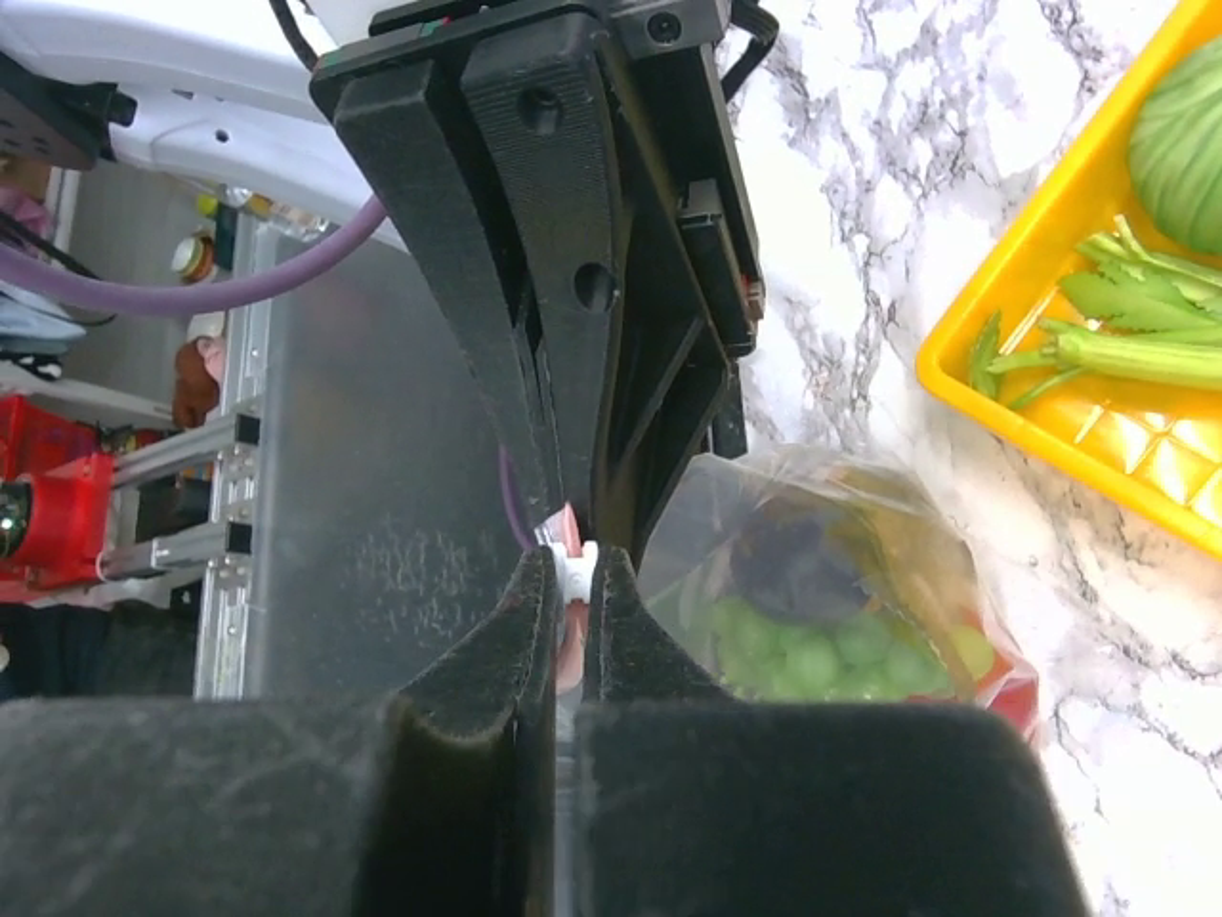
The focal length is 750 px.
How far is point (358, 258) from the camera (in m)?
0.759
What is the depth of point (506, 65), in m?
0.120
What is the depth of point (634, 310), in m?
0.171
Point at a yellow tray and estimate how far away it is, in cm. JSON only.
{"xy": [1142, 444], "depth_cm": 36.7}
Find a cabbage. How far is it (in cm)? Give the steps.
Location: (1177, 132)
Edges: (1175, 67), (1175, 241)
Size in pixels = 241 - 67 = 174 px
True size ~ 7.5 cm
Distance from the camera = focal length * true size / size in pixels = 750 * 7.5 / 174 = 32.3 cm
